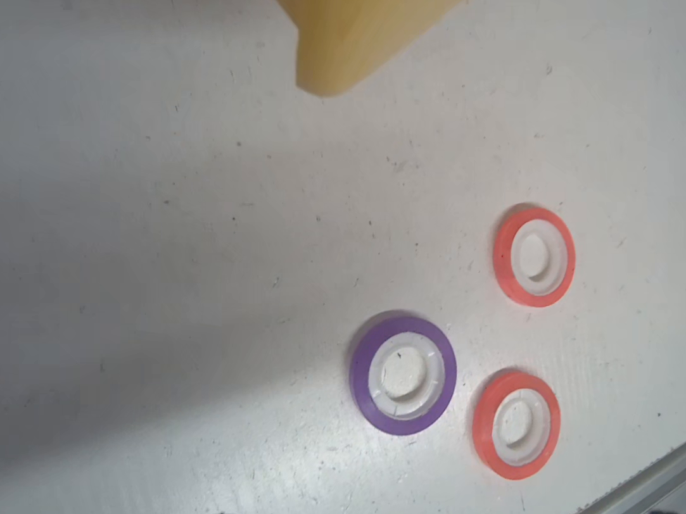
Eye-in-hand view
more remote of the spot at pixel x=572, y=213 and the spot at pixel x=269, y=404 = the spot at pixel x=572, y=213
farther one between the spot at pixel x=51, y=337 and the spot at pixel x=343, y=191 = the spot at pixel x=343, y=191
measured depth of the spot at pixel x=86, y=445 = 17 cm
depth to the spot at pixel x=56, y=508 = 17 cm
